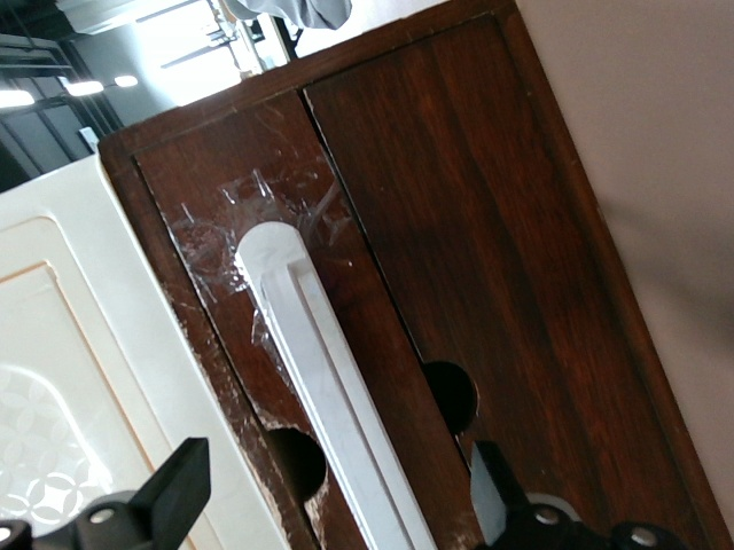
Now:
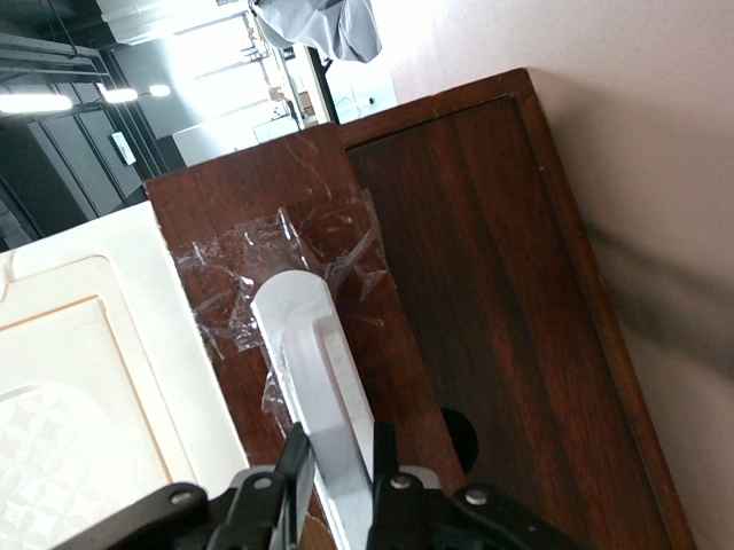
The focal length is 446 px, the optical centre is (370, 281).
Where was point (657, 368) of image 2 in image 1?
[664, 300]
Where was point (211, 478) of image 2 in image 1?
hidden
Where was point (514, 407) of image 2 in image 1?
[514, 354]
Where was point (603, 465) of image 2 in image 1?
[611, 409]
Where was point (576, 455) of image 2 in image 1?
[582, 401]
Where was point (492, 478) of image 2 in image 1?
[495, 431]
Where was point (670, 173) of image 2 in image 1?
[676, 69]
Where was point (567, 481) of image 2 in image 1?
[574, 429]
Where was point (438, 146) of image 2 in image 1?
[415, 73]
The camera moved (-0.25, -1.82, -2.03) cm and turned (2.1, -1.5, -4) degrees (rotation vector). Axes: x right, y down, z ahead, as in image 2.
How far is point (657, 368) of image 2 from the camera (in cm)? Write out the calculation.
Same point in image 1: (664, 300)
Lens distortion: small
Without the rotation = (664, 300) rotated by (-2.1, 1.5, 4) degrees = (679, 338)
Shift in y = 338 - 368 = -30 px
Pixels from centre = 338 - 281 = 57 px
Depth = (focal length · move down - pixels from centre · move ahead) / shift = (446 · (-1.82) - 57 · (-2.03)) / (-30) = (-811.72 - (-115.71)) / (-30) = -696.01 / (-30) = 23.2 cm
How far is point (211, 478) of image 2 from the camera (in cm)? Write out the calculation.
Same point in image 1: hidden, so can't triangulate
Depth ≈ 23.0 cm
